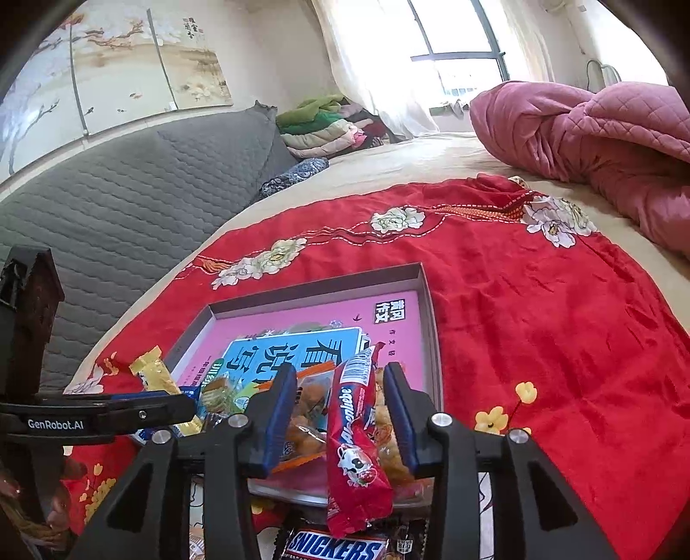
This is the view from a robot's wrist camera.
What's the distance to the grey headboard located at <130, 194> from the camera position? A rough figure will do. Tell me briefly.
Roughly 0.61 meters.

Compute the depth of point <375, 517> in camera coordinates. A rough figure will do. Answer in a sentence.
I'd estimate 0.08 meters.

Calculate the distance from point <499, 293> to the red candy pack located at <352, 435>. A rough figure will do. Tell me briefly.
Roughly 0.19 meters.

